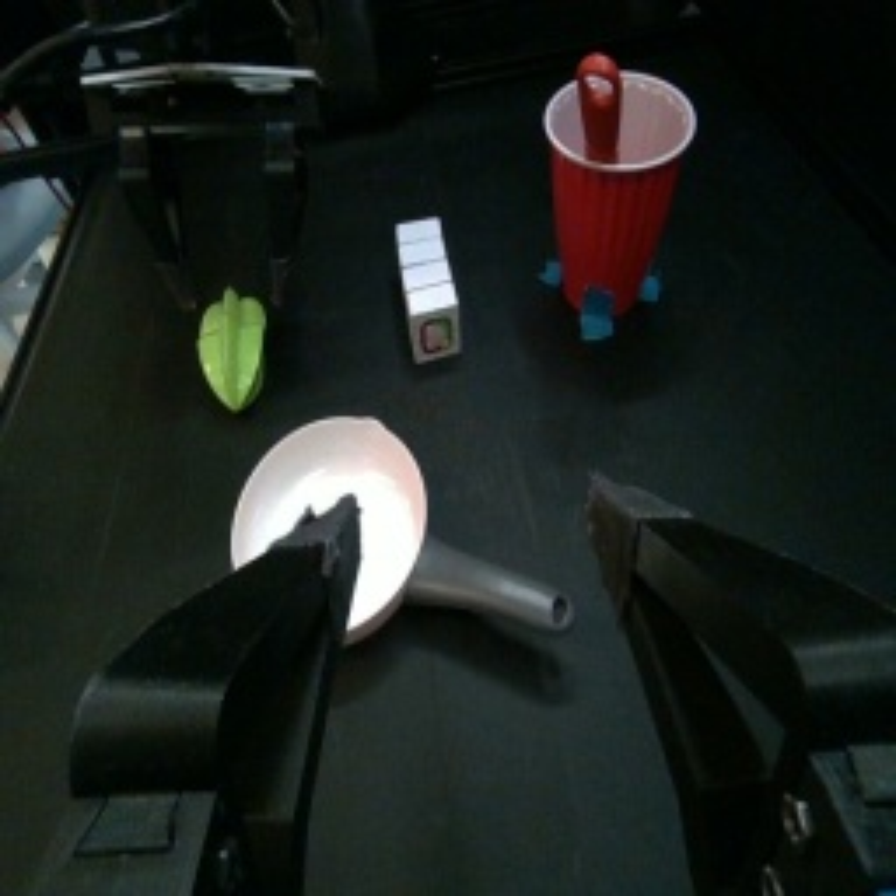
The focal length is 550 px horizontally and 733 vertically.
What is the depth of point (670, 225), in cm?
47.6
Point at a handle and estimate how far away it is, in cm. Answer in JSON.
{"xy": [484, 586], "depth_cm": 30.0}
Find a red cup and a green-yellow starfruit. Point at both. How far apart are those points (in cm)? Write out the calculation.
Red cup: pixel (614, 176), depth ≈ 34.2 cm
Green-yellow starfruit: pixel (239, 344), depth ≈ 41.1 cm
Difference in the image plane ≈ 26.8 cm
Depth difference = 41.1 − 34.2 = 6.9 cm
Distance = √(difference in the image plane² + depth difference²) = √(26.8² + 6.9²) = 27.7 cm
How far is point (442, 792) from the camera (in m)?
0.275
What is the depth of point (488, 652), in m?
0.308
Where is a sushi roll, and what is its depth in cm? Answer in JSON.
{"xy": [428, 288], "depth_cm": 40.7}
